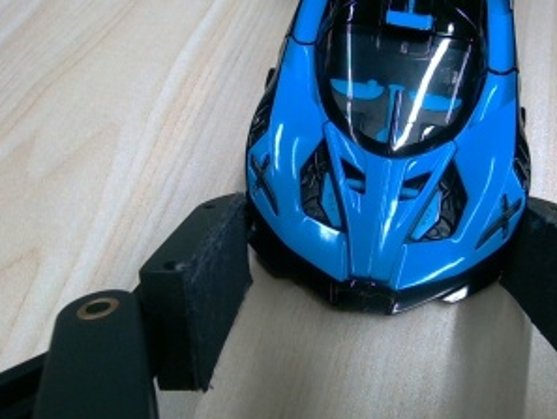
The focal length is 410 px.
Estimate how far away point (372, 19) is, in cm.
9.3
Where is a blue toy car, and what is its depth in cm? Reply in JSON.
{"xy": [387, 164], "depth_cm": 8.3}
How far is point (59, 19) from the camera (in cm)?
14.7
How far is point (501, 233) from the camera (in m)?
0.082
